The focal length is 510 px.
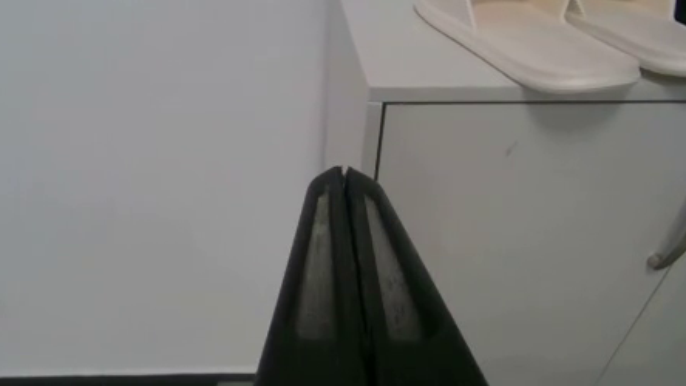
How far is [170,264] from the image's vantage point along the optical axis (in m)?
0.61

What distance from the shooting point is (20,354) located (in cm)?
67.5

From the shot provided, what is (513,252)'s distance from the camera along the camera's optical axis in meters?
0.33

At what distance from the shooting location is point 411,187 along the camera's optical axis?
0.28m

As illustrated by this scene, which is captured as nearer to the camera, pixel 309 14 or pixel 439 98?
pixel 439 98

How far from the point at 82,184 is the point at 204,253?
0.16m

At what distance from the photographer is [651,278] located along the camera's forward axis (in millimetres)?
362

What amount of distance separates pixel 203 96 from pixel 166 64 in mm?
46

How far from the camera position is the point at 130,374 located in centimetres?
72.0

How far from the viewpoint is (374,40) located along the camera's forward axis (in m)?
0.30

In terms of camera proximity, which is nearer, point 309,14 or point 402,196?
point 402,196

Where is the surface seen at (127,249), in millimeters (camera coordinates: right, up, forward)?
(-261, -68, 586)

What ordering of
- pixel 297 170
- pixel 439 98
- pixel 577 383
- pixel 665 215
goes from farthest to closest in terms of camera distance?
pixel 297 170 → pixel 577 383 → pixel 665 215 → pixel 439 98

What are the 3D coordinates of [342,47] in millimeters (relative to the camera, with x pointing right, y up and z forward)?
(-2, 103, 360)

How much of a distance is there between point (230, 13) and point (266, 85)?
0.245 feet

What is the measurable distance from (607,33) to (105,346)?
0.69 meters

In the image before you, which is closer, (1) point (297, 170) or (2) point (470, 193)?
(2) point (470, 193)

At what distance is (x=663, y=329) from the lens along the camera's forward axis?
401 mm

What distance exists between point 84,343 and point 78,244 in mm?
187

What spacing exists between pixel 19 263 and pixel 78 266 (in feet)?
0.23

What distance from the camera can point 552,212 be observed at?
0.31 meters

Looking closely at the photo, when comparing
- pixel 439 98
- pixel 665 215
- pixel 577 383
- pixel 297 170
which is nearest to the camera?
pixel 439 98

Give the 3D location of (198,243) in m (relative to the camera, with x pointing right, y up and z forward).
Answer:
(-0.175, -0.060, 0.593)
